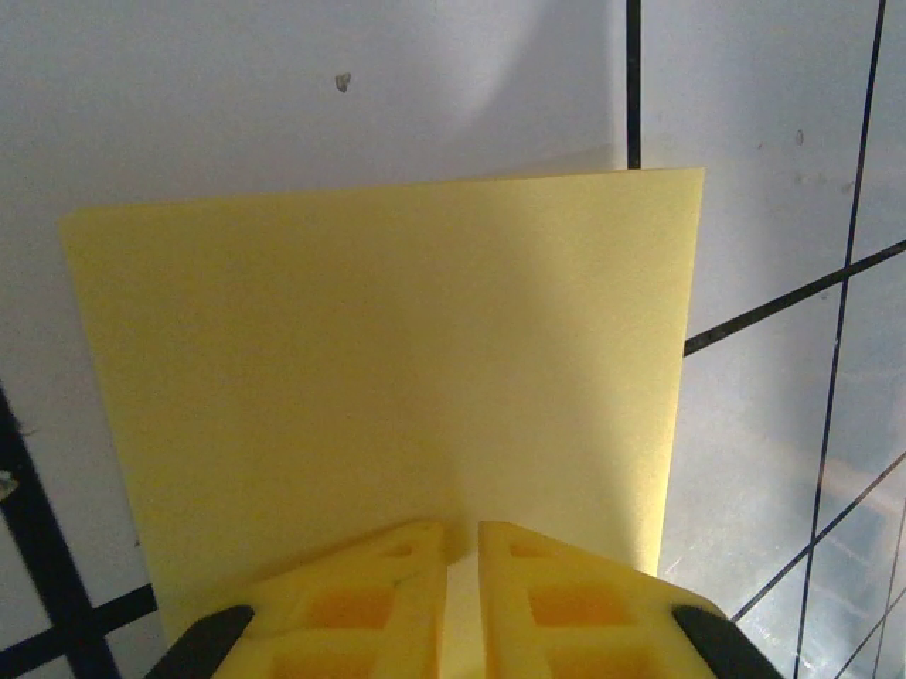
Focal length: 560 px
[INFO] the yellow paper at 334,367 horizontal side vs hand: Left
